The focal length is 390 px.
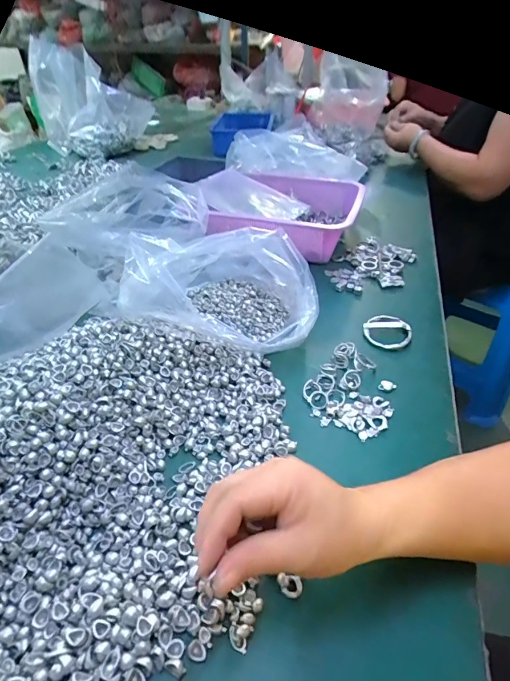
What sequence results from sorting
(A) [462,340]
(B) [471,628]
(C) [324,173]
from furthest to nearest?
(A) [462,340]
(C) [324,173]
(B) [471,628]

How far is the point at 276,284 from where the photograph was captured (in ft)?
1.851

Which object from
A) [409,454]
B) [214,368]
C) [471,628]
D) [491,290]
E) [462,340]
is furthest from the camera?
[462,340]

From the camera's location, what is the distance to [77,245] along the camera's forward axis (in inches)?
22.31

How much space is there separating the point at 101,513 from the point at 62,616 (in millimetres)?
74

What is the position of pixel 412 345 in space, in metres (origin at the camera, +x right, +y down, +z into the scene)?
(0.195, 0.007, 0.485)

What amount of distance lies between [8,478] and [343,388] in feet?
1.064

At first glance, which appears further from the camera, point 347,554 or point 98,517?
point 98,517

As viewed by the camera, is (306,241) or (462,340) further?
(462,340)

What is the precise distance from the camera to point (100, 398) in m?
0.372

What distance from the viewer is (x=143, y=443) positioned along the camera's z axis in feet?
1.220

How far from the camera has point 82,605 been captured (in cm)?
27.3

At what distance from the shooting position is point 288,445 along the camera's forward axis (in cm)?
37.8

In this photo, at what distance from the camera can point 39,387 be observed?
361 mm

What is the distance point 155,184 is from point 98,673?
589 millimetres

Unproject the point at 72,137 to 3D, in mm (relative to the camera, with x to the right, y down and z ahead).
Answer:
(-526, -585, 1131)

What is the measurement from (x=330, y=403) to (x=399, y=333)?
0.148 meters

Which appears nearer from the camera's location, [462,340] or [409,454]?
[409,454]

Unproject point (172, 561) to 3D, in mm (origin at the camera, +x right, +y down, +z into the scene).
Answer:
(-62, 167, 296)

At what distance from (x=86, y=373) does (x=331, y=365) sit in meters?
0.266

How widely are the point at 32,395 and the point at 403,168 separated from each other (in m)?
0.837

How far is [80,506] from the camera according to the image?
1.078 ft

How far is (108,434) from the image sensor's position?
0.359 meters
